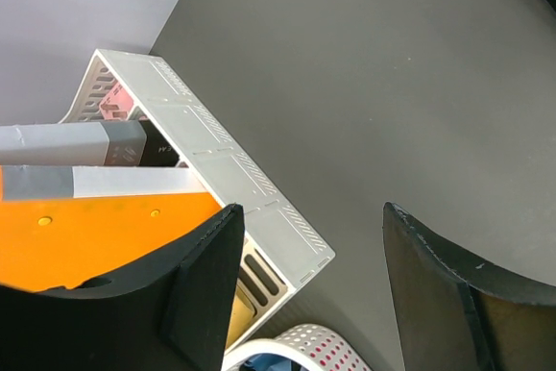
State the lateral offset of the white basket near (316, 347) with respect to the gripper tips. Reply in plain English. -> 6 millimetres right to line up with the white basket near (316, 347).
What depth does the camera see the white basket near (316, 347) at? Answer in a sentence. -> Its depth is about 359 millimetres.
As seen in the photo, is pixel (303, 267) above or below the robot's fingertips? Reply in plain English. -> Pixel (303, 267) appears below the robot's fingertips in the photo.
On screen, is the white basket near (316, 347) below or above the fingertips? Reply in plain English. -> The white basket near (316, 347) appears below the fingertips in the photo.
